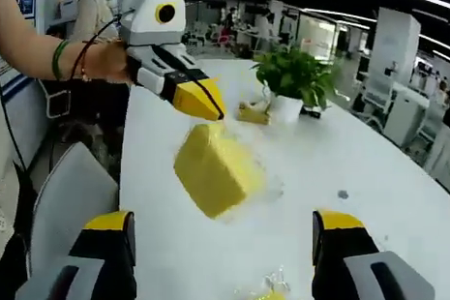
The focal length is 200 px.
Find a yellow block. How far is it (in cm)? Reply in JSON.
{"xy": [213, 170], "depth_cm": 19.1}
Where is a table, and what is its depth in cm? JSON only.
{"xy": [367, 186], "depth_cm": 54.0}
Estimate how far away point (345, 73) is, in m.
4.356
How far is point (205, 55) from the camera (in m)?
5.257
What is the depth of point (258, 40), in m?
5.634
